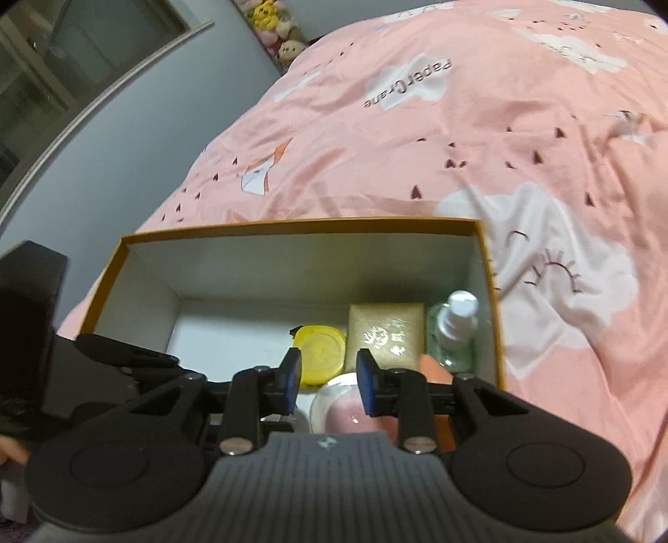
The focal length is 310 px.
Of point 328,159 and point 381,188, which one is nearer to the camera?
point 381,188

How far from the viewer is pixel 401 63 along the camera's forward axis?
0.426 m

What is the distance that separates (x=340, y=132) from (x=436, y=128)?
0.481ft

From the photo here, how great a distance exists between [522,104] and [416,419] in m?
0.401

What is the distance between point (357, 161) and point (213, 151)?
0.450m

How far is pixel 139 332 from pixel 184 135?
1412 millimetres

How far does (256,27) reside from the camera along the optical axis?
1.473m

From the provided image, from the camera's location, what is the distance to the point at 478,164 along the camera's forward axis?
0.264 m

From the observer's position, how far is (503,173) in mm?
246

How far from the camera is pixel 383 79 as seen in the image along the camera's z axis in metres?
0.453

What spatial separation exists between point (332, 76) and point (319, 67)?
22.9cm

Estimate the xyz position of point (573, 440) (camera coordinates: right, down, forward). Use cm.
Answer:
(5.1, 3.4, 4.5)

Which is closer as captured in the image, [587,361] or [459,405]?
[459,405]

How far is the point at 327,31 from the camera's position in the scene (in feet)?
5.106

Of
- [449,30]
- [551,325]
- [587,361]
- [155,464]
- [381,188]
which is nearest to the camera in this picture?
[155,464]

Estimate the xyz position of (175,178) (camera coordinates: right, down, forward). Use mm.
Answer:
(-746, -494, 1328)

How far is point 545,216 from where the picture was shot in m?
0.214

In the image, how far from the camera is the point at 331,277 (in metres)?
0.247

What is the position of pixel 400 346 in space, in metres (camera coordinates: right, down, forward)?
(0.049, 0.046, 0.213)

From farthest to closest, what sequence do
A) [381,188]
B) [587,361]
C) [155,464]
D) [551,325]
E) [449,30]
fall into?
[449,30]
[381,188]
[551,325]
[587,361]
[155,464]

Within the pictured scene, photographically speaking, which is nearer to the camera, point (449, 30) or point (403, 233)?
point (403, 233)

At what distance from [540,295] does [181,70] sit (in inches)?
68.86

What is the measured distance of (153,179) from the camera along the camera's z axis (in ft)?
4.017
